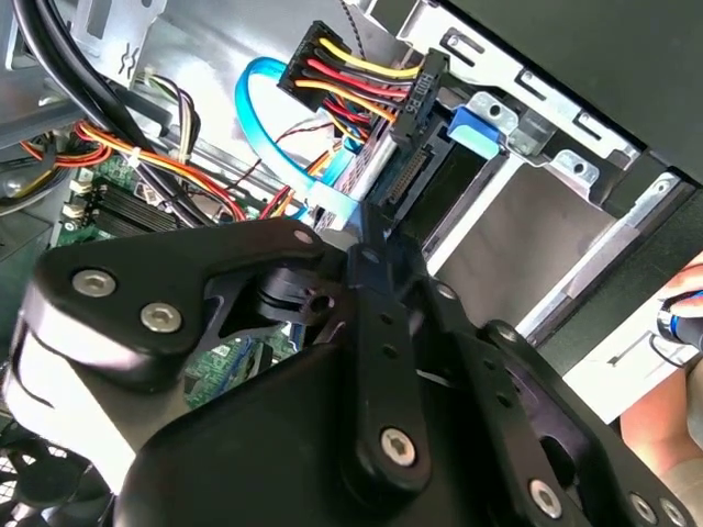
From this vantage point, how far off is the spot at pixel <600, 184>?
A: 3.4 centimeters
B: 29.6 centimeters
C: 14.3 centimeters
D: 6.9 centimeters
C
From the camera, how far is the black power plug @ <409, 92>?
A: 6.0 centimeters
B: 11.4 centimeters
B
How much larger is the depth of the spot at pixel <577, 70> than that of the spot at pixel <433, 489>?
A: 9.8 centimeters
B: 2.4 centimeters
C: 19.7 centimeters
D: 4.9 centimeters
D
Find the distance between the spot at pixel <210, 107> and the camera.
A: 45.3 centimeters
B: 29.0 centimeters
B
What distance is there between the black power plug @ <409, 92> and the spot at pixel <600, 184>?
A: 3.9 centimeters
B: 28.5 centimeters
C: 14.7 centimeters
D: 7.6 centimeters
D
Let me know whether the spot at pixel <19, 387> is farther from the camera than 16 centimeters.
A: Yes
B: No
B
